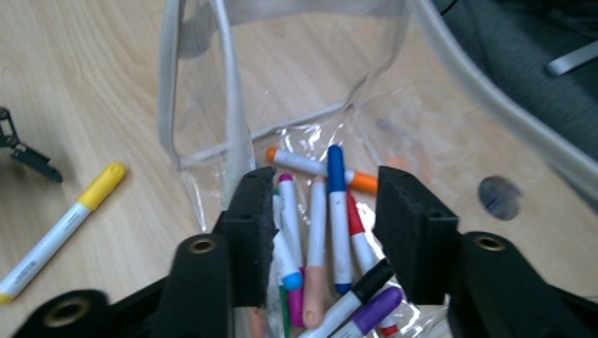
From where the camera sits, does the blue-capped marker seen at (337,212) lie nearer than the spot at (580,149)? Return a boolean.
True
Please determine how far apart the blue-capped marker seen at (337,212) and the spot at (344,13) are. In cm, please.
About 16.2 centimeters.
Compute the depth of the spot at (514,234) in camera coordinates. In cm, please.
About 32.0 centimeters from the camera.
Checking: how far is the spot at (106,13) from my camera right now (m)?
It's about 0.367 meters away.
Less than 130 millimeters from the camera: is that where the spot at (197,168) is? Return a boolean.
False
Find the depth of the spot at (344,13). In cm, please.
Close to 22.6 centimeters.
